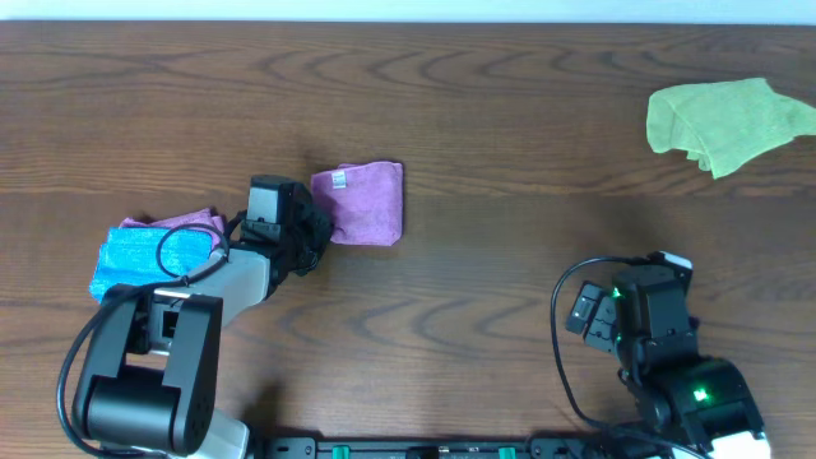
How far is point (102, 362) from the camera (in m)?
0.455
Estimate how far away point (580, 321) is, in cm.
70.6
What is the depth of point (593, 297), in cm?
69.0
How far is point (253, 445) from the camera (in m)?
0.700
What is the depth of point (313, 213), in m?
0.838
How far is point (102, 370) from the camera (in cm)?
45.3
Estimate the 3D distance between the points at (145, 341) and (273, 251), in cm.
20.8
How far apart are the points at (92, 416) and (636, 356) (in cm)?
48.1
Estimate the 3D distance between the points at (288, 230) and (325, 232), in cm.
6.1
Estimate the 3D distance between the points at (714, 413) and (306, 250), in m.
0.536
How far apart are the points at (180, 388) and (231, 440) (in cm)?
21.9
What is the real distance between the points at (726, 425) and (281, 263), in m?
0.483
